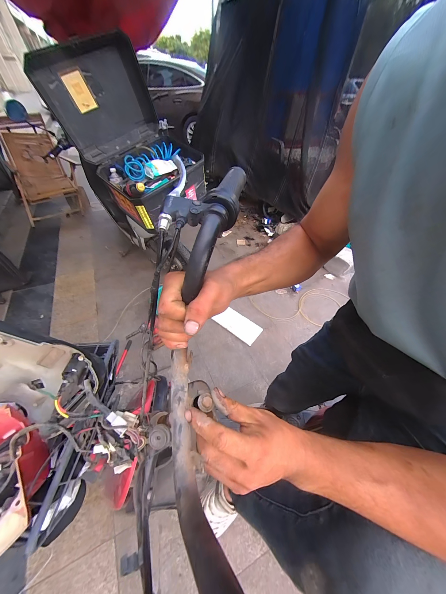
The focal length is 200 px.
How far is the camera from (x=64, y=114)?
0.88m

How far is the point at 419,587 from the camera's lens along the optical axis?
0.21 meters

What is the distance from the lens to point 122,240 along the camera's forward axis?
2.03 m

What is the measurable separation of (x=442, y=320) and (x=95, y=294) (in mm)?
1900

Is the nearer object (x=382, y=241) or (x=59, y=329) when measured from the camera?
(x=382, y=241)

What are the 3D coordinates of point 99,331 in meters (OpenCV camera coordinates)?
(-0.856, 0.236, 1.413)

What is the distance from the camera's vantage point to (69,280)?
68.24 inches

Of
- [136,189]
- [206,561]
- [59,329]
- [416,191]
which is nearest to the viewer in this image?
[206,561]

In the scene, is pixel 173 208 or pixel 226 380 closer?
pixel 173 208

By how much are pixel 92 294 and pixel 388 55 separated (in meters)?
1.90

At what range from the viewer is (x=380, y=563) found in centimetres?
22.5

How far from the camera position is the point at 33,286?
1.62 metres

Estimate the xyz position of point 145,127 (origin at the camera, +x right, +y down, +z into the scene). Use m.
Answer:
(-0.420, -0.914, 1.102)

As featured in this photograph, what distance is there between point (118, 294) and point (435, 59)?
1.83m

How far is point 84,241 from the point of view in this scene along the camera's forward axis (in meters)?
2.00

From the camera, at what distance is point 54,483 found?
0.29 m

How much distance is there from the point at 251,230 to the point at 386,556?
99.90 inches

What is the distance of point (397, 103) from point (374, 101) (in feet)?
0.07

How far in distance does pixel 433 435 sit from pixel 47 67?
4.966 ft

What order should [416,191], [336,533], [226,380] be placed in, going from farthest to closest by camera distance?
[226,380] → [336,533] → [416,191]

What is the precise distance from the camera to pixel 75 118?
34.96 inches

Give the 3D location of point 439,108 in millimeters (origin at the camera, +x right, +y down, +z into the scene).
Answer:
(176, -154, 167)

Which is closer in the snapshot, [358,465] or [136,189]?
[358,465]
